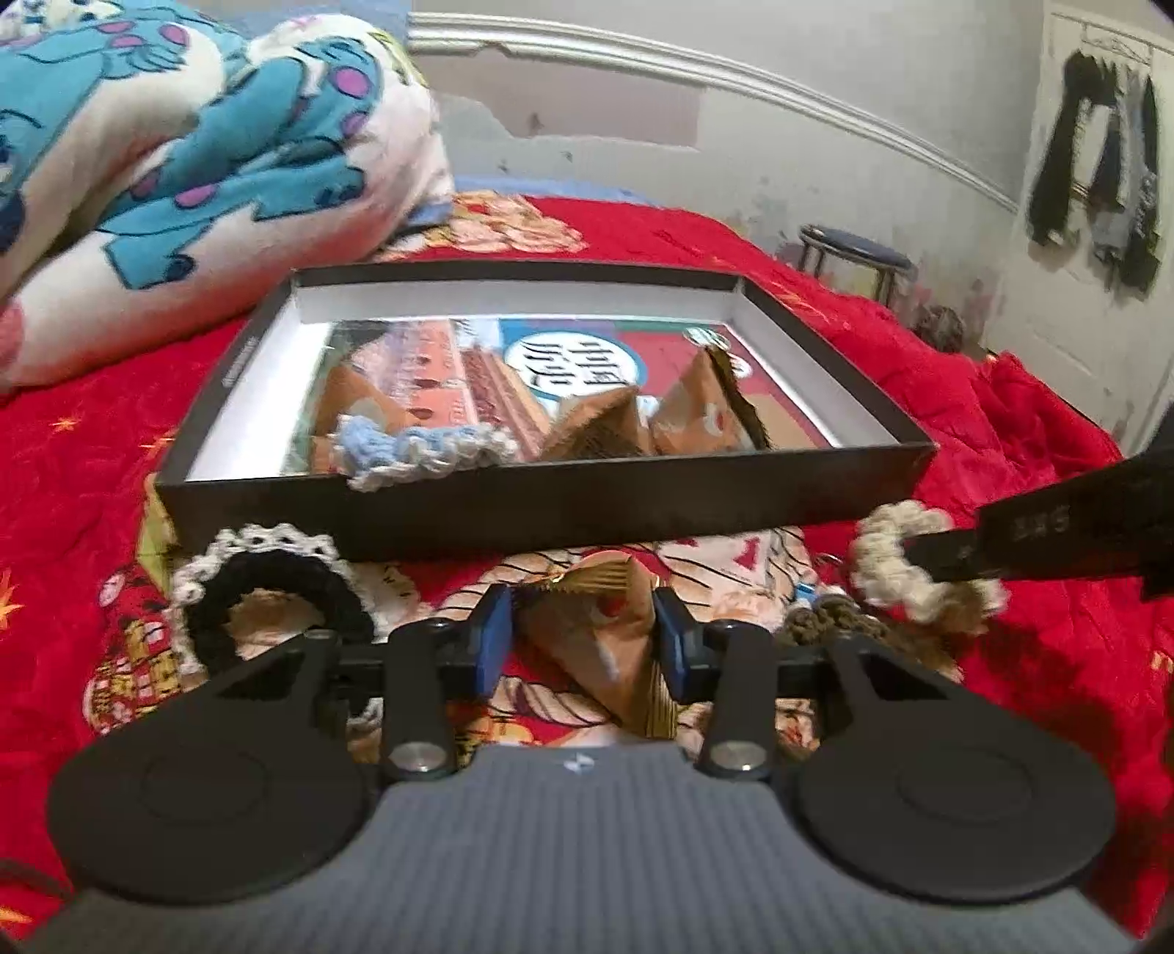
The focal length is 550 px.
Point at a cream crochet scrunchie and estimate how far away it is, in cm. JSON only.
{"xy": [878, 558], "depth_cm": 18.5}
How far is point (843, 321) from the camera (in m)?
0.44
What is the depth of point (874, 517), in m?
0.20
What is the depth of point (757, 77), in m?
1.13
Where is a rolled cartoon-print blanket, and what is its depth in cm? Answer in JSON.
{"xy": [184, 169], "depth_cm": 26.6}
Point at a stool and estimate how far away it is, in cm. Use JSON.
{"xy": [855, 257], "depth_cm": 108.2}
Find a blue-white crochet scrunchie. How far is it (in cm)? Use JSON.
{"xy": [419, 452], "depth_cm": 15.4}
